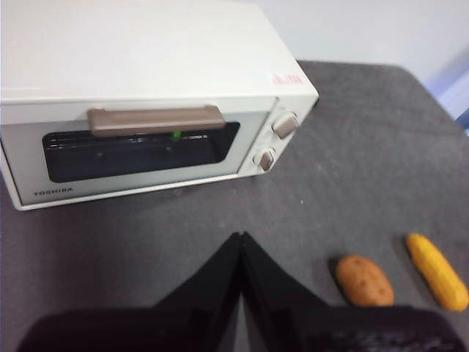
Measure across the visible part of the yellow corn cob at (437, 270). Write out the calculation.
Physical size: about 4.5 cm
Opposite edges: (426, 279), (448, 263)
Size in the image = sqrt((448 - 426)^2 + (279 - 263)^2) = 27 px
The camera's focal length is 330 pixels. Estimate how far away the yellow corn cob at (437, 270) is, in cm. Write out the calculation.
Distance from the camera = focal length * physical size / size in the image = 330 * 4.5 / 27 = 55.0 cm
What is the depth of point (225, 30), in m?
0.448
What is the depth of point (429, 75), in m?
1.190
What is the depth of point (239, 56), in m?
0.423
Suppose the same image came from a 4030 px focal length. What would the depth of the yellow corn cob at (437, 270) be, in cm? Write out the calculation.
Distance from the camera = focal length * physical size / size in the image = 4030 * 4.5 / 27 = 671.7 cm
